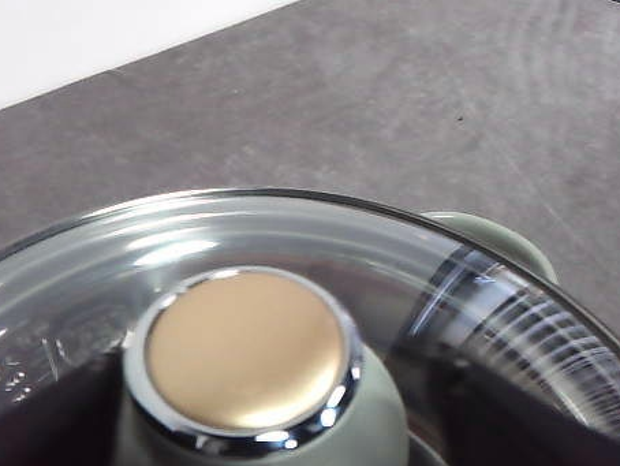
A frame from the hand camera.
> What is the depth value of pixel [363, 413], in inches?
5 inches
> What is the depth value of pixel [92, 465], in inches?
4 inches
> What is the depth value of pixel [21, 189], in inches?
18 inches
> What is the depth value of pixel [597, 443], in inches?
4 inches
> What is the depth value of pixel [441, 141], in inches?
21 inches
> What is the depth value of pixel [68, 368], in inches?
8 inches
